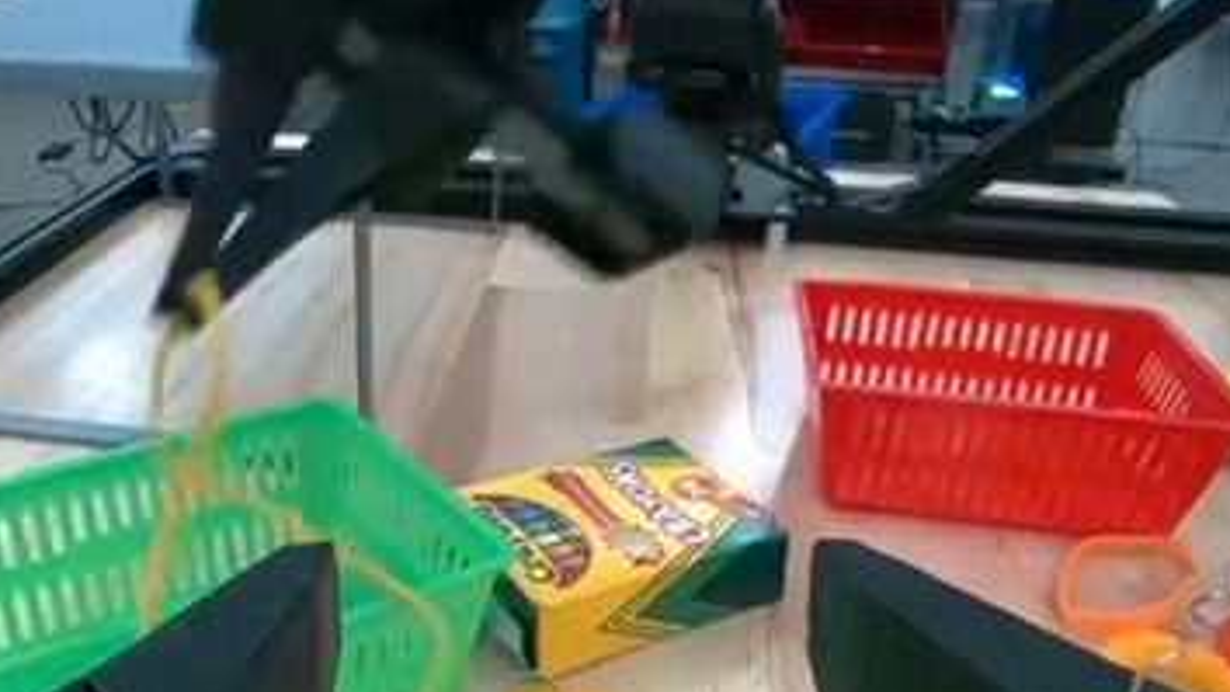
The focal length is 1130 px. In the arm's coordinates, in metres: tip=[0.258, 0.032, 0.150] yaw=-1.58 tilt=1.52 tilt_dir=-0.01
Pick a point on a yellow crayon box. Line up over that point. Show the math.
Yellow crayon box: at (651, 547)
Where the gripper would land: below the image
Offset right in the image ≈ 0.044 m
Offset up in the image ≈ 0.218 m
Image right, in the arm's axes = (cos(yaw), sin(yaw)) = (cos(-1.58), sin(-1.58)) = (-0.009, -1.000)
Image up, in the arm's axes = (-sin(yaw), cos(yaw)) = (1.000, -0.009)
Move = offset right × image right + offset up × image up = 0.044 × (-0.009, -1.000) + 0.218 × (1.000, -0.009) = (0.218, -0.046) m
Goal = tip + move = (0.258, 0.032) + (0.218, -0.046) = (0.476, -0.014) m
Length of the move = √(0.218² + (-0.046)²) = 0.223 m
Lined up before the move (within 0.02 m)? 0.223 ≥ 0.02, so no
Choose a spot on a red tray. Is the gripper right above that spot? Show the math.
Red tray: at (1019, 412)
Where the gripper would land: below the image
Offset right in the image ≈ 0.179 m
Offset up in the image ≈ 0.269 m
Image right, in the arm's axes = (cos(yaw), sin(yaw)) = (cos(-1.58), sin(-1.58)) = (-0.009, -1.000)
Image up, in the arm's axes = (-sin(yaw), cos(yaw)) = (1.000, -0.009)
Move = offset right × image right + offset up × image up = 0.179 × (-0.009, -1.000) + 0.269 × (1.000, -0.009) = (0.267, -0.181) m
Goal = tip + move = (0.258, 0.032) + (0.267, -0.181) = (0.525, -0.149) m
Length of the move = √(0.267² + (-0.181)²) = 0.323 m
Lined up (within 0.02 m)? 0.323 ≥ 0.02, so no
